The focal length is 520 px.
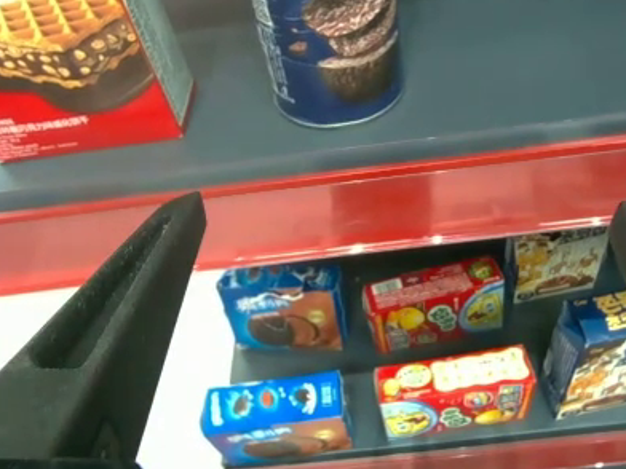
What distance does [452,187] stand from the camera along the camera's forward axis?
0.680 ft

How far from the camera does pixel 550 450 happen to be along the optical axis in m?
0.45

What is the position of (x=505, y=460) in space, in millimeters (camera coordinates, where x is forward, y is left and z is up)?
(455, -175, -206)

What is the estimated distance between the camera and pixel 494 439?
447 mm

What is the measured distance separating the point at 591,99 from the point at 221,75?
0.569 feet

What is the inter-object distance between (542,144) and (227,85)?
15.0 cm

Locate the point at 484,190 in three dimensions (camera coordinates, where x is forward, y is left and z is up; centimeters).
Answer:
(20.8, -7.0, 1.8)

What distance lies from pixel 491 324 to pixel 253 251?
0.36 metres

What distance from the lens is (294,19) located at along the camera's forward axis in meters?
0.19

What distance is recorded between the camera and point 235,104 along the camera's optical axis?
0.25m

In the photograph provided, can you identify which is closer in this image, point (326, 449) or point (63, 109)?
point (63, 109)

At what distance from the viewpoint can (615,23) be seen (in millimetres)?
242

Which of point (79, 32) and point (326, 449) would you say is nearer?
point (79, 32)

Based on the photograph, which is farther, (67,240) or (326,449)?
(326,449)

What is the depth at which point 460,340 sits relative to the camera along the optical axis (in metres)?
0.52

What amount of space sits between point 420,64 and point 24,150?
182mm

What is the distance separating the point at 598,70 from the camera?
0.22 metres

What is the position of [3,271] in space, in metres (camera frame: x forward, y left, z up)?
(0.240, 0.134, -0.017)

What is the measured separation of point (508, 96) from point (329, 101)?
0.255 feet

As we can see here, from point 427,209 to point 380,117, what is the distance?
0.04 metres

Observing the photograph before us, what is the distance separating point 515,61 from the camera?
235 mm
